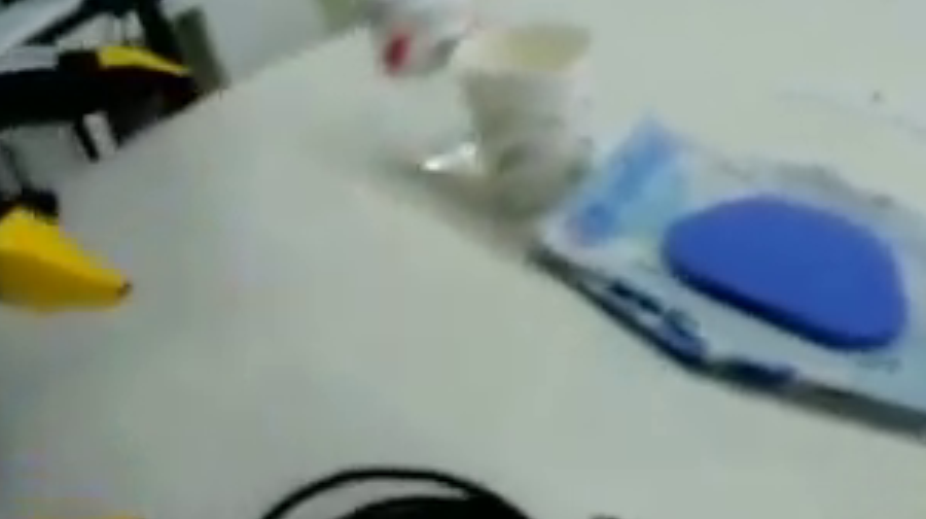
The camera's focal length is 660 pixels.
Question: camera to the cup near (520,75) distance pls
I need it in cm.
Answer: About 28.0 centimetres from the camera.

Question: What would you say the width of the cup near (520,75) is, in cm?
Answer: That'd be about 5.5 centimetres.

